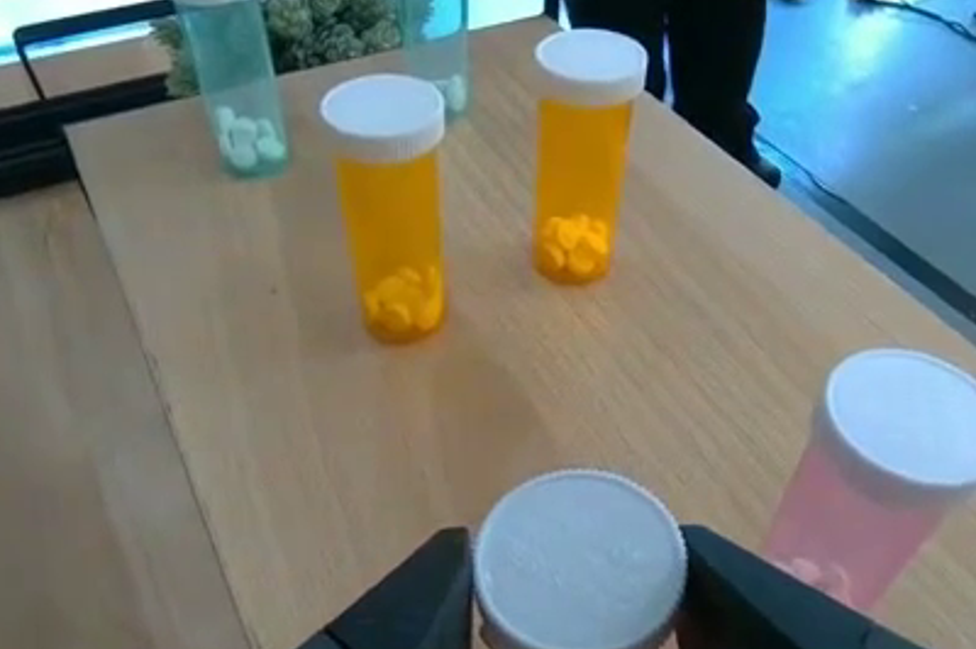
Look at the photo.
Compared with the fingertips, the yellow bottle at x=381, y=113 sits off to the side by thirty-seven millimetres left.
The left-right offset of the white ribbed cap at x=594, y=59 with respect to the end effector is nine millimetres right.
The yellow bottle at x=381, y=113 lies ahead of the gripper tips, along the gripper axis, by eighty-two millimetres.
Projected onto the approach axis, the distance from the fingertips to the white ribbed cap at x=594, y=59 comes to one hundred four millimetres.
